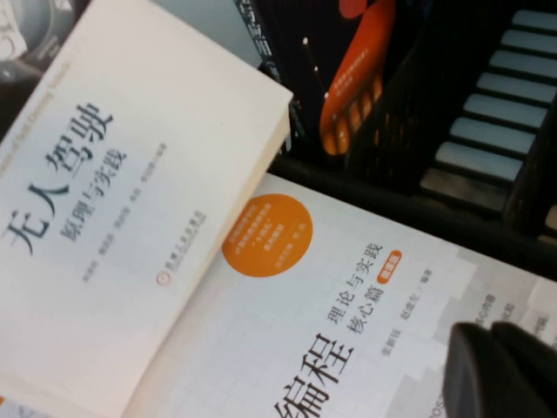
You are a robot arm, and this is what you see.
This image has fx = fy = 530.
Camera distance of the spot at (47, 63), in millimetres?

Somewhere near 233 millimetres.

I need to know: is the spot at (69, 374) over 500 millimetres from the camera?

no

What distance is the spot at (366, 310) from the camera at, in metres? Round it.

Roughly 0.25 metres.

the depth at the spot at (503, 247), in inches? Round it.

Estimated at 10 inches.

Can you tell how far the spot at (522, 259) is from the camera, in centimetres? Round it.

About 24 centimetres from the camera.

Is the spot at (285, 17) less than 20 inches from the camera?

yes

